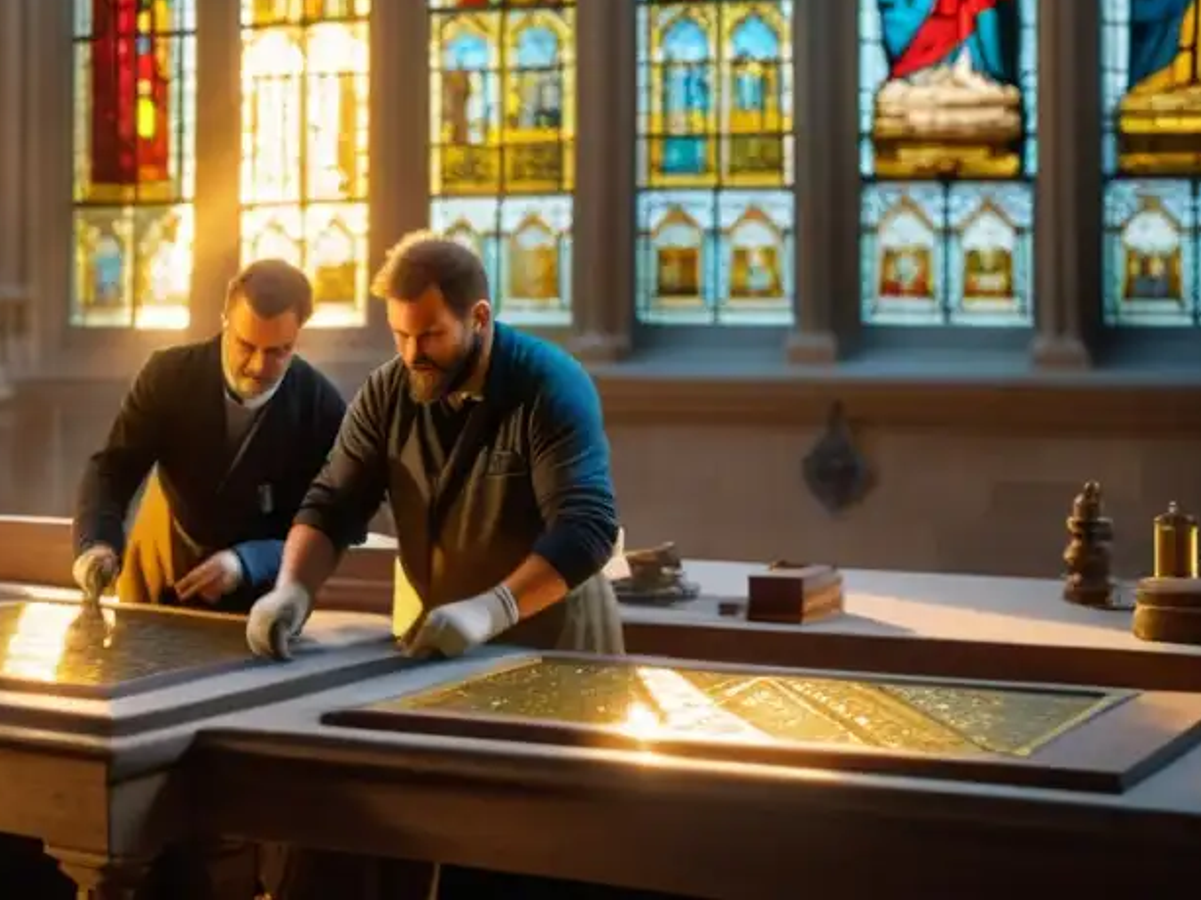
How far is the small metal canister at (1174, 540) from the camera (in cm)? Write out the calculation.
Endpoints: (1176, 503), (1176, 578)
Actual span ~ 17.2 cm
Apparent span = 578 - 503 = 75 px
Focal length ~ 2640 px
Distance from the camera = focal length * actual span / apparent span = 2640 * 17.2 / 75 = 605.4 cm
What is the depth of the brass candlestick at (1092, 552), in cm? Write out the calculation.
Endpoints: (1088, 481), (1088, 607)
Actual span ~ 29.7 cm
Apparent span = 607 - 481 = 126 px
Distance from the camera = focal length * actual span / apparent span = 2640 * 29.7 / 126 = 622.3 cm
